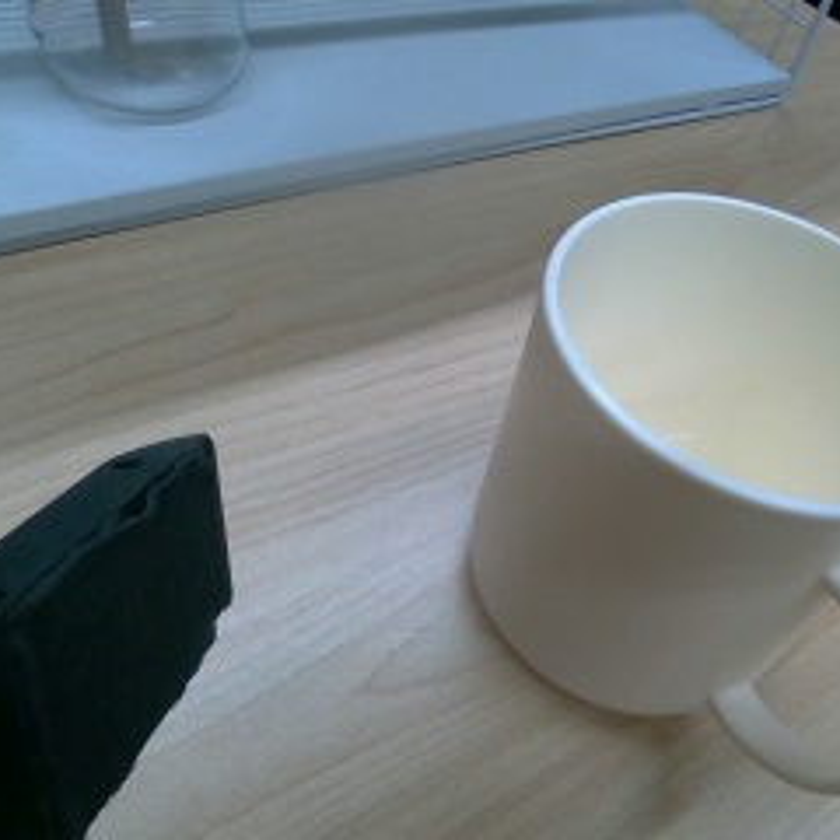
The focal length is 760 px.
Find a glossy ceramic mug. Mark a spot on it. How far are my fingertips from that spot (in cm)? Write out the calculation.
Where the fingertips would meet: pixel (562, 471), depth: about 11.4 cm
Glossy ceramic mug: pixel (684, 509), depth: about 11.8 cm
Forward = object depth - fingertip depth = 11.8 - 11.4 = 0.4 cm
Right of the fingertips: about 1.9 cm
Down from the fingertips: about 0.6 cm
Total distance = sqrt(forward^2 + right^2 + down^2) = sqrt(0.4^2 + 1.9^2 + 0.6^2) = 2.0 cm
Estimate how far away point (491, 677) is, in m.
0.181
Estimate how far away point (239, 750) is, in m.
0.161
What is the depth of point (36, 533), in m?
0.069
